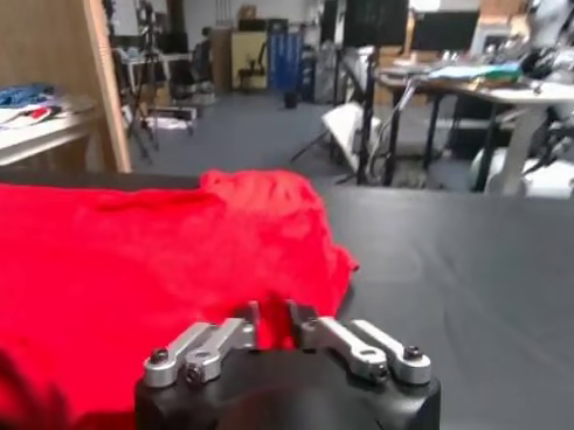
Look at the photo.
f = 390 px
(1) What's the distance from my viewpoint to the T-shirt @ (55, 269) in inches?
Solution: 12.3 in
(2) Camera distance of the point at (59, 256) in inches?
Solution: 13.0 in
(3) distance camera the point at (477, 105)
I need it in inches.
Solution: 134.5 in
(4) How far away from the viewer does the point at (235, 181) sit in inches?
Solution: 20.2 in
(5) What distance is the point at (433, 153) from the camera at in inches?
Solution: 132.7 in
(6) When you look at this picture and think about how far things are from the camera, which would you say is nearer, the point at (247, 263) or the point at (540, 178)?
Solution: the point at (247, 263)
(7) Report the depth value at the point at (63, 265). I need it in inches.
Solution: 12.5 in
